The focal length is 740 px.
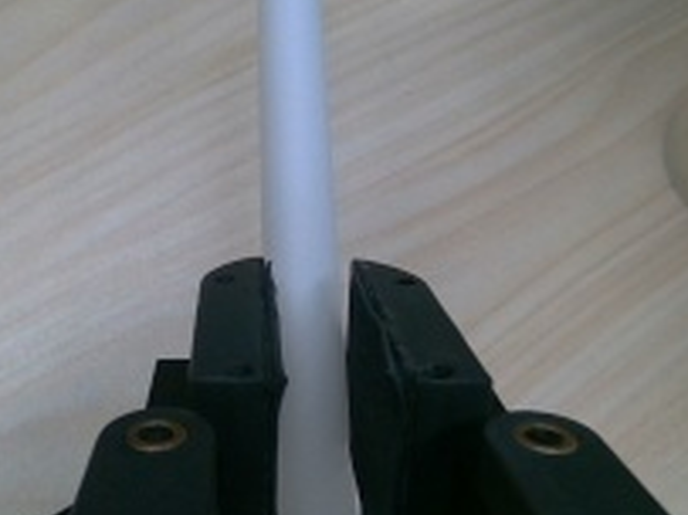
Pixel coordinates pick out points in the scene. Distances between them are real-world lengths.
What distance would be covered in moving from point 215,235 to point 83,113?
0.166ft

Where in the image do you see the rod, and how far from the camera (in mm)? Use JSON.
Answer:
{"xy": [299, 137], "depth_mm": 128}

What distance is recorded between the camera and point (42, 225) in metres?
0.17

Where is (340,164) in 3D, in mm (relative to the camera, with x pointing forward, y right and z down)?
(199, -2, -25)

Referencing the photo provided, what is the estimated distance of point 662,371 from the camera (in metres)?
0.19

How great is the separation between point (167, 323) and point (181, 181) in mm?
40

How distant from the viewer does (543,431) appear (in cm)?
7.7

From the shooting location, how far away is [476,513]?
3.14 inches

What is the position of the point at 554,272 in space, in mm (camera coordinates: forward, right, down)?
(196, 53, 4)

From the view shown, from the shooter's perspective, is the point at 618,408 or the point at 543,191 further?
the point at 543,191

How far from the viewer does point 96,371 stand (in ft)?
0.52

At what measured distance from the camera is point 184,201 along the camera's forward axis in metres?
0.18

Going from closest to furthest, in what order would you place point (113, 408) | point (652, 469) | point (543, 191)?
point (113, 408) → point (652, 469) → point (543, 191)

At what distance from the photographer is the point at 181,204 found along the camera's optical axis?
0.18 m

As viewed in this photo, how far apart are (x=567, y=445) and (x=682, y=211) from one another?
159mm

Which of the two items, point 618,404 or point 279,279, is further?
point 618,404

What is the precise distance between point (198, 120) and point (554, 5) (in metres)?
0.12

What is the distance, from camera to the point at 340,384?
0.335ft
